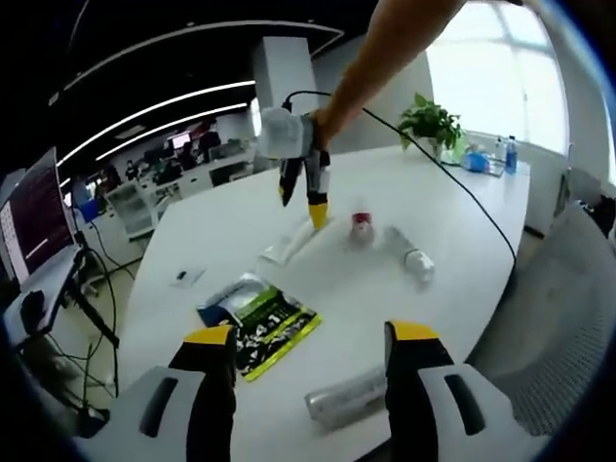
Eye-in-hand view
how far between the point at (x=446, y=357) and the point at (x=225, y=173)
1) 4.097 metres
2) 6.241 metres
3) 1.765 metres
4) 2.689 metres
4)
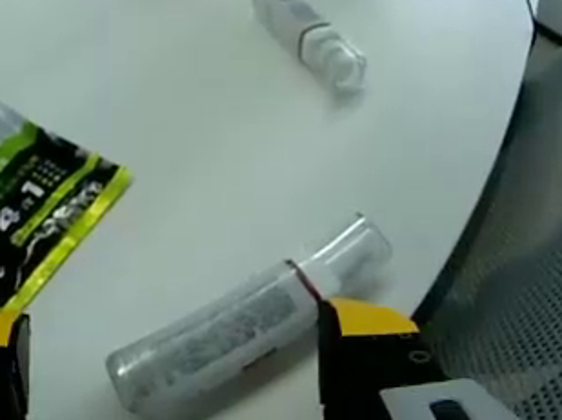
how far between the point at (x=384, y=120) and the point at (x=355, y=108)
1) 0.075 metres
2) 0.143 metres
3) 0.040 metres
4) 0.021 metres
4)
